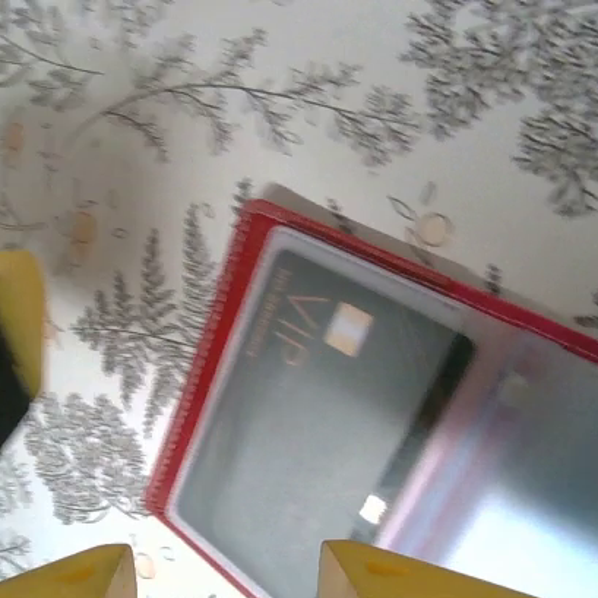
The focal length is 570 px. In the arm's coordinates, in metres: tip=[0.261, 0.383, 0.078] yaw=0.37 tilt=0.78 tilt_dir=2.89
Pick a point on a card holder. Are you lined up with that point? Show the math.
Card holder: at (214, 344)
Going straight down, the gripper lands at: (367, 495)
Error right in the image ~ -0.046 m
Error up in the image ~ 0.036 m
Image right, in the arm's axes = (cos(yaw), sin(yaw)) = (cos(0.37), sin(0.37)) = (0.932, 0.362)
Image up, in the arm's axes = (-sin(yaw), cos(yaw)) = (-0.362, 0.932)
Move = error right * image right + error up * image up = -0.046 * (0.932, 0.362) + 0.036 * (-0.362, 0.932) = (-0.056, 0.017) m
Target = tip + move = (0.261, 0.383) + (-0.056, 0.017) = (0.205, 0.400) m
Distance to move = sqrt((-0.056)**2 + 0.017**2) = 0.059 m
Lined up (within 0.02 m)? 0.059 >= 0.02, so no
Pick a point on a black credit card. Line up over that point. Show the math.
Black credit card: at (334, 402)
Going straight down, the gripper lands at: (367, 495)
Error right in the image ~ -0.008 m
Error up in the image ~ 0.021 m
Image right, in the arm's axes = (cos(yaw), sin(yaw)) = (cos(0.37), sin(0.37)) = (0.932, 0.362)
Image up, in the arm's axes = (-sin(yaw), cos(yaw)) = (-0.362, 0.932)
Move = error right * image right + error up * image up = -0.008 * (0.932, 0.362) + 0.021 * (-0.362, 0.932) = (-0.015, 0.017) m
Target = tip + move = (0.261, 0.383) + (-0.015, 0.017) = (0.246, 0.400) m
Distance to move = sqrt((-0.015)**2 + 0.017**2) = 0.023 m
Lined up before moving (within 0.02 m)? 0.023 >= 0.02, so no
